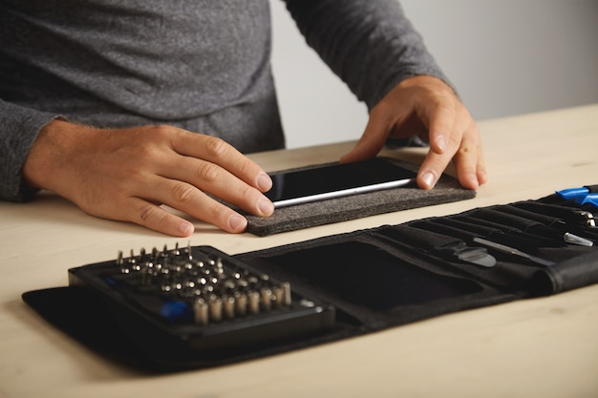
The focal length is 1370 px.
- Report the point-to-point distance between the metal screwdriver bit set at (x=201, y=299) and the smartphone at (x=336, y=181). Answer in centimetres. Digits only.
= 31.0
- Distance of the black fabric pouch from the lens, in centimetres? Digits only.
= 82.7
- How long is the metal screwdriver bit set at (x=201, y=299), as best you can tell, in centimetres? Digits only.
= 15.0
- I want to know how far the black fabric pouch at (x=343, y=285) is from the gray felt mat at (x=358, y=206). Answer in centimetres. Digits only.
= 16.7
